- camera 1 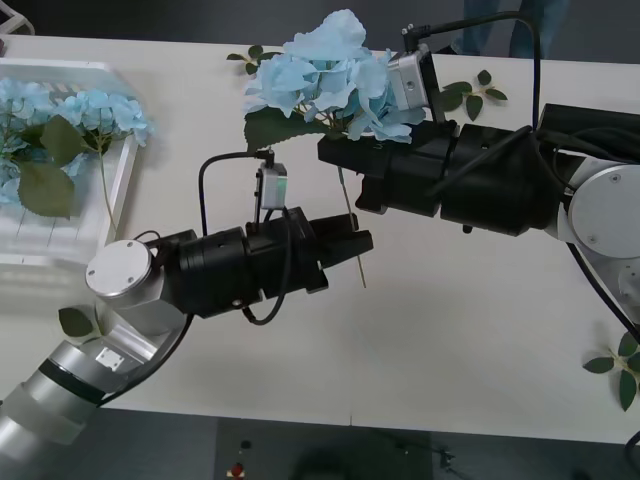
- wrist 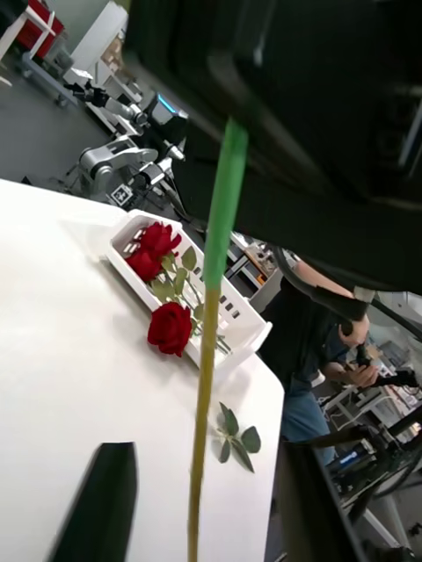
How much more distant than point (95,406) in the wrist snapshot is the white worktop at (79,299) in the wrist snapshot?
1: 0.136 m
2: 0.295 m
1
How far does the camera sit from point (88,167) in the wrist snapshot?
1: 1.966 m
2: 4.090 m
1
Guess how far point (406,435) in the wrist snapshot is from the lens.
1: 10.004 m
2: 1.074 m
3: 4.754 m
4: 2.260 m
2
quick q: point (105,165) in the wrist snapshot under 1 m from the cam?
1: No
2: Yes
1
